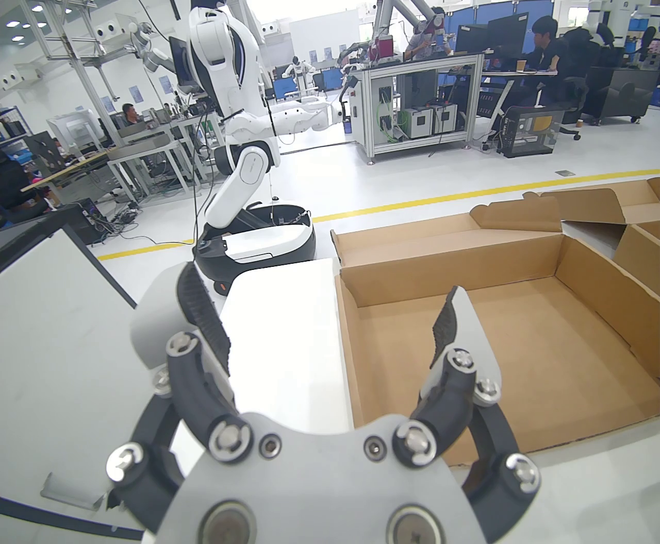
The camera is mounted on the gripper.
In this picture, how far from the camera is the spot at pixel column 471, row 88?
About 2.46 metres
Camera distance of the spot at pixel column 275, row 28?
About 4.08 metres
how far away is the spot at pixel column 277, row 16 from the spot at pixel column 182, row 295
About 5.98 metres
whether the spot at pixel column 71, row 277 is farther from the viewer than the spot at pixel column 277, row 16
Write 1 for yes and 0 for no.
0
Quick one: depth of the spot at pixel column 120, row 140?
About 3.07 metres
Of the two, the spot at pixel column 182, row 295 and the spot at pixel column 368, row 413, which is closest to the camera?
The spot at pixel column 182, row 295
Find the distance between the spot at pixel column 471, row 88 and the spot at pixel column 120, row 140.
About 4.27 metres
Find the distance between the spot at pixel column 71, row 277 and the spot at pixel column 275, row 28.
About 5.72 metres
